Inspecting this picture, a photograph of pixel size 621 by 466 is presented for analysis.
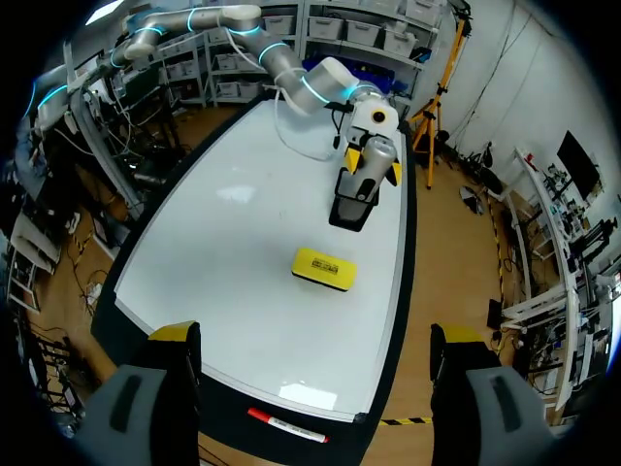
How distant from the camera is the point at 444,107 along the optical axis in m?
1.650

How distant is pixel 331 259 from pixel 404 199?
0.901ft

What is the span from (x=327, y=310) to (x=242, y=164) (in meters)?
0.417

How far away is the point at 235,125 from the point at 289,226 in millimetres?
460

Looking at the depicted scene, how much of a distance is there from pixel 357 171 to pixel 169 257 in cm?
40.9

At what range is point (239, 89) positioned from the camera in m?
1.848

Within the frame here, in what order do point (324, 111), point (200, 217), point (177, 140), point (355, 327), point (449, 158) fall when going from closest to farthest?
1. point (355, 327)
2. point (200, 217)
3. point (324, 111)
4. point (177, 140)
5. point (449, 158)

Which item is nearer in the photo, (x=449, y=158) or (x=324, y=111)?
(x=324, y=111)

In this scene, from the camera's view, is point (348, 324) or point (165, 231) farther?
point (165, 231)

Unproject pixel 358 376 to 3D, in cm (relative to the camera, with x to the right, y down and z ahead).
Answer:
(7.3, 23.7, 28.7)

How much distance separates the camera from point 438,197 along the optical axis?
1622 mm

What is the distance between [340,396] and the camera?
0.266m

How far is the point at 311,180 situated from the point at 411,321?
107.0cm

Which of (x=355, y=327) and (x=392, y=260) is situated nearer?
(x=355, y=327)

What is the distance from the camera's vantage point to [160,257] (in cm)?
35.0

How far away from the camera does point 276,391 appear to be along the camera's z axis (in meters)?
0.263

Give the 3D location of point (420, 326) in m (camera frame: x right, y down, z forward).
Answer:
(0.654, 0.554, 1.069)

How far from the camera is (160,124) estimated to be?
1.404 m

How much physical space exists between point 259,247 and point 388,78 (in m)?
1.921

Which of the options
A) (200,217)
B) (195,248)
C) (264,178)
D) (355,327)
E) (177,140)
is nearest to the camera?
(355,327)

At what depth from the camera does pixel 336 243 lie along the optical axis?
0.407 meters

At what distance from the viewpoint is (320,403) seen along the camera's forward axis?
0.258 metres

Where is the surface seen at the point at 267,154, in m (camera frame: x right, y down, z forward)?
(-0.133, -0.228, 0.520)
